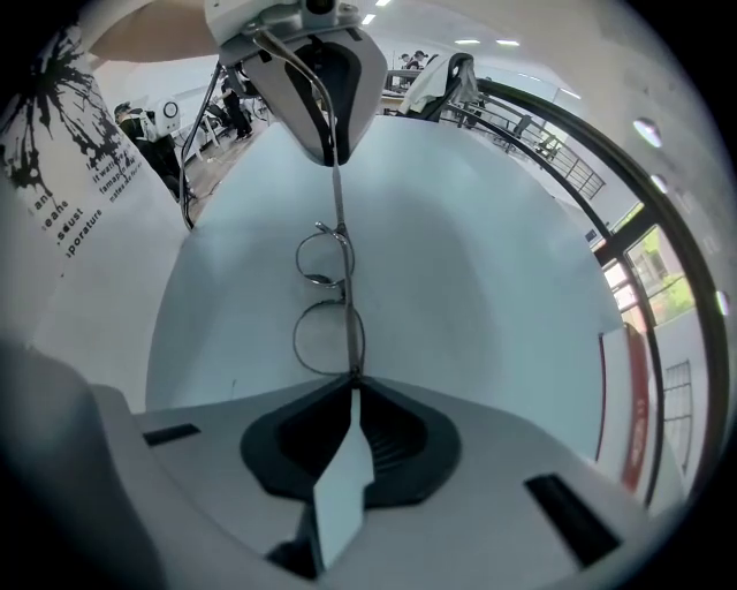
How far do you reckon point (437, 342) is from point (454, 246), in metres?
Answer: 0.118 metres
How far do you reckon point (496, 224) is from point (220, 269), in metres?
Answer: 0.375 metres
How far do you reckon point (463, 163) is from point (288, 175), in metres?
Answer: 0.366 metres
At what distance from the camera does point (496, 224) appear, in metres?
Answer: 0.213 metres
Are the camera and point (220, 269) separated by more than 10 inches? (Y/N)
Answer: N
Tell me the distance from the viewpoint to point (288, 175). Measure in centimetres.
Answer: 24.7 centimetres
